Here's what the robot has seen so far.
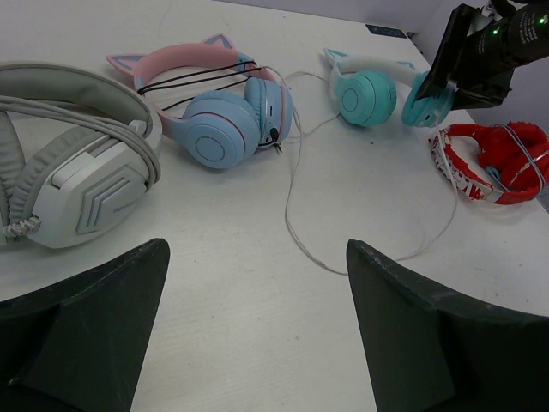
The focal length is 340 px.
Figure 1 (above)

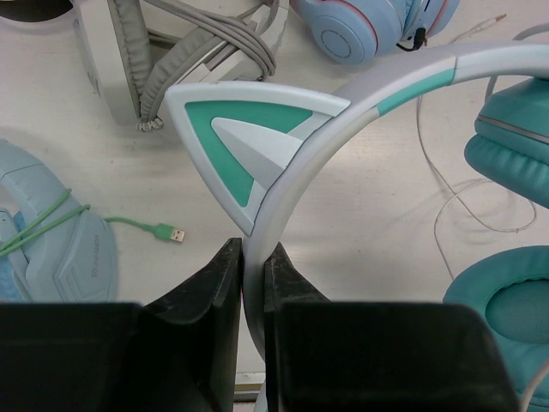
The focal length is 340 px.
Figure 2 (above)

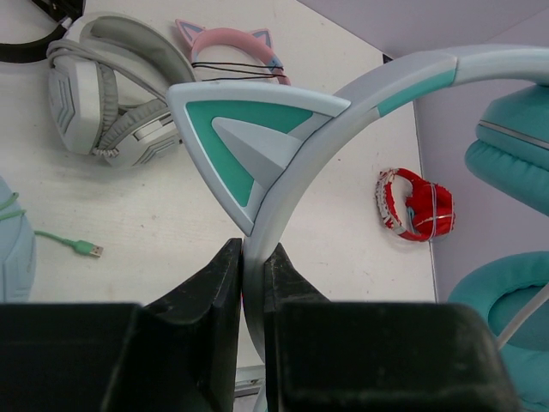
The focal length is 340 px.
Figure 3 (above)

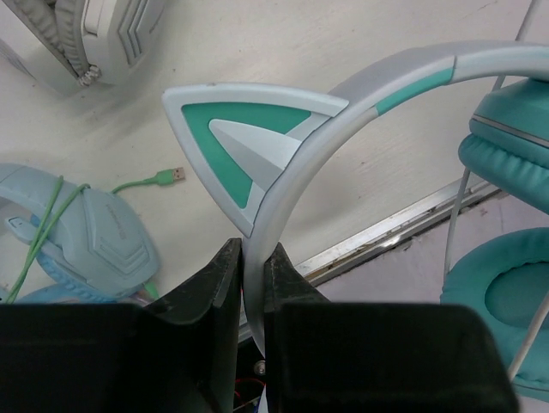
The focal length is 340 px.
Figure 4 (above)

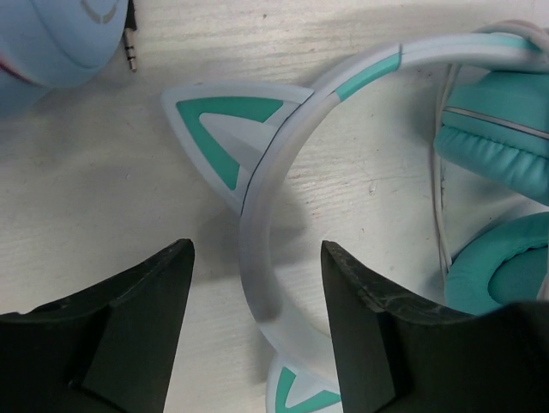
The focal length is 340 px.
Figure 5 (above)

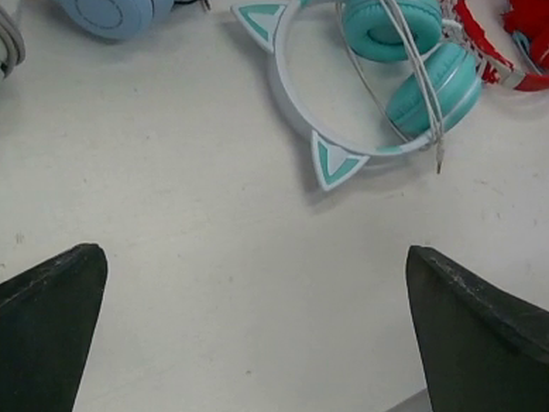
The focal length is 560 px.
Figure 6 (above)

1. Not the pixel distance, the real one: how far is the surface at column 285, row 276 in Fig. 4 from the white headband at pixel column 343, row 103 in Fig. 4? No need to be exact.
5 centimetres.
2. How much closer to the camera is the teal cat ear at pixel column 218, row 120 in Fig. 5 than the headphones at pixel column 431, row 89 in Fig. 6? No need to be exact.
34 centimetres.
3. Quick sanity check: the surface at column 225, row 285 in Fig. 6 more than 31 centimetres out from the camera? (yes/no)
Yes.
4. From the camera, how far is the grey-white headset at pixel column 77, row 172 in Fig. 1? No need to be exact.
23 centimetres.
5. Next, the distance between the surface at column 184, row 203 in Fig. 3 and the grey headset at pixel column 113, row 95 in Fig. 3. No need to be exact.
17 centimetres.
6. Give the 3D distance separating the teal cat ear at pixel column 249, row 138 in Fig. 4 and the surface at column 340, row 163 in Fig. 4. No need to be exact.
28 centimetres.
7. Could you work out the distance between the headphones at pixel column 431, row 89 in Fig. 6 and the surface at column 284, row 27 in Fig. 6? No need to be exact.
13 centimetres.
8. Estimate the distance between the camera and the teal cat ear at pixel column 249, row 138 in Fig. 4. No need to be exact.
11 centimetres.
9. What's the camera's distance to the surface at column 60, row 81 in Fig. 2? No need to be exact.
33 centimetres.
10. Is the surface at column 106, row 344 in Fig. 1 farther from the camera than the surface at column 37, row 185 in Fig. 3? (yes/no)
No.
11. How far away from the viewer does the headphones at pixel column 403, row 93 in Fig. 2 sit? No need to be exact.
10 centimetres.
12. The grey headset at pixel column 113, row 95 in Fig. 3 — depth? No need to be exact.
36 centimetres.
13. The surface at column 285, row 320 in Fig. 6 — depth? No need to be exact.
41 centimetres.
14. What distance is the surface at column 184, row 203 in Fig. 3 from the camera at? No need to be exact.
48 centimetres.
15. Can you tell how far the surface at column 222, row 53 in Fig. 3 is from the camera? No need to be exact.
56 centimetres.
